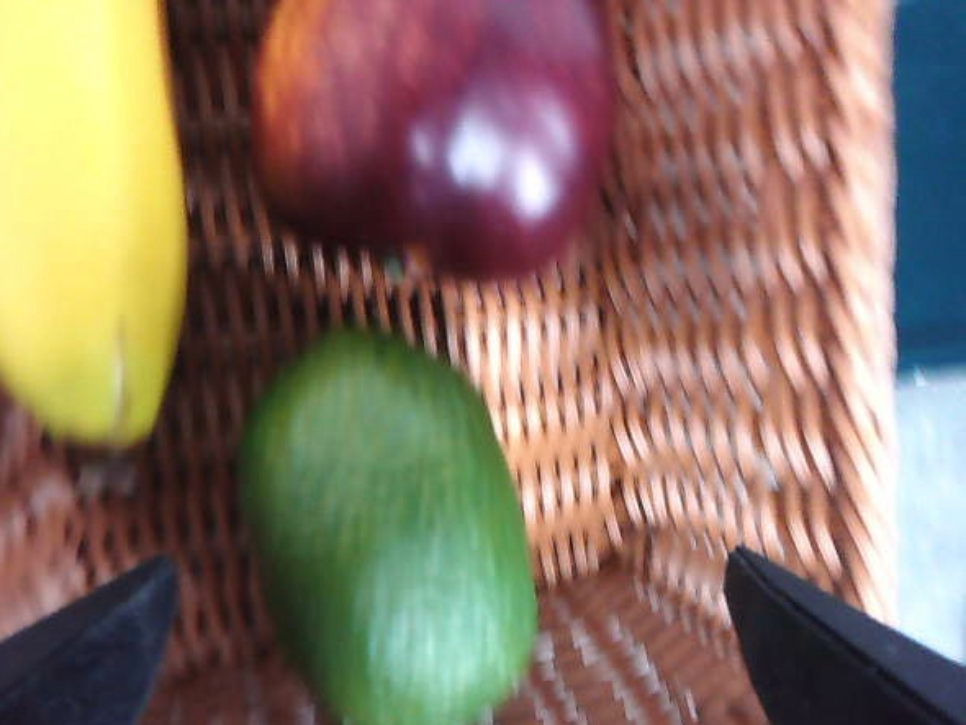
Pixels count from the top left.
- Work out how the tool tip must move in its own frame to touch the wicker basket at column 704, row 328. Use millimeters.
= 54 right, then 28 up, then 52 forward
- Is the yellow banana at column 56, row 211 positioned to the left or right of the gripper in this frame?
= left
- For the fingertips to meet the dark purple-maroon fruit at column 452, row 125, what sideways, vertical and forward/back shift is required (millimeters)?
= 1 left, then 70 up, then 14 forward
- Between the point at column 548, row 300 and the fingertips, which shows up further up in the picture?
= the point at column 548, row 300
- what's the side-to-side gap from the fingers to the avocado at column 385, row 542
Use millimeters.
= 13 left
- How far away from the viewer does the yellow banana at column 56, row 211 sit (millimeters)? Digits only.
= 116
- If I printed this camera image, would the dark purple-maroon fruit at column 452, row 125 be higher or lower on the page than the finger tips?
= higher
